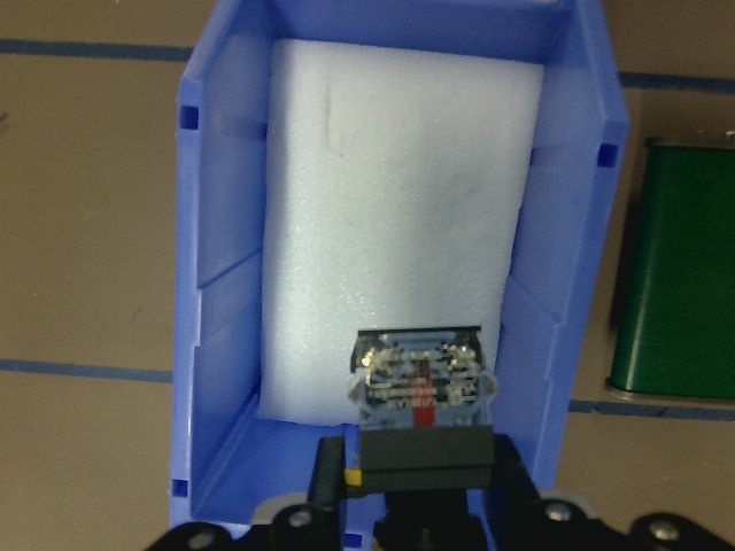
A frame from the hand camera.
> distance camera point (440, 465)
4.9 in
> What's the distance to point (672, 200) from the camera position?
12.1 in
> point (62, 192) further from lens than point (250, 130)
yes
